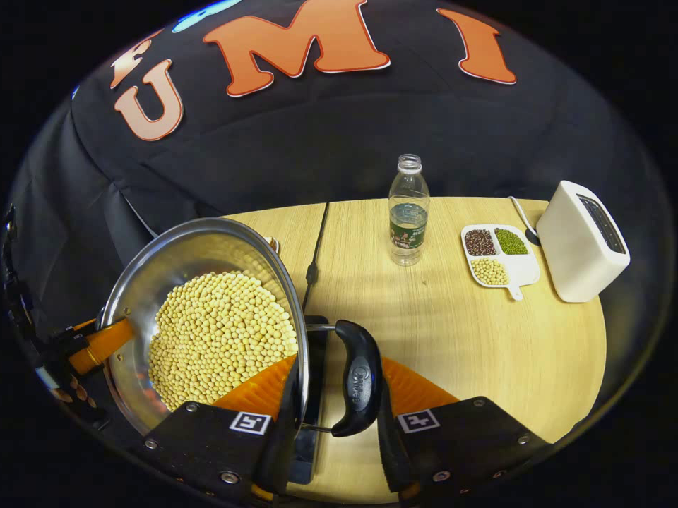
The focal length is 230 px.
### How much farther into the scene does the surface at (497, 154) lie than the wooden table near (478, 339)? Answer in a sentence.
The depth offset of the surface at (497, 154) relative to the wooden table near (478, 339) is 15.1 centimeters.

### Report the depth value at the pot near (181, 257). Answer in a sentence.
The camera is separated from the pot near (181, 257) by 22.0 centimeters.

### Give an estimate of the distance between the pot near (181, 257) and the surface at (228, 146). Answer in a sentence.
Between the pot near (181, 257) and the surface at (228, 146), the distance is 50.2 centimeters.

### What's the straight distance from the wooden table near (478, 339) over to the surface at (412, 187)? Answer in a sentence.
The Euclidean distance from the wooden table near (478, 339) to the surface at (412, 187) measures 28.8 centimeters.

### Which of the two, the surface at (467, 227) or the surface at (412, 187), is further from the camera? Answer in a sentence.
From the camera's viewpoint, the farther of the surface at (467, 227) and the surface at (412, 187) is the surface at (467, 227).

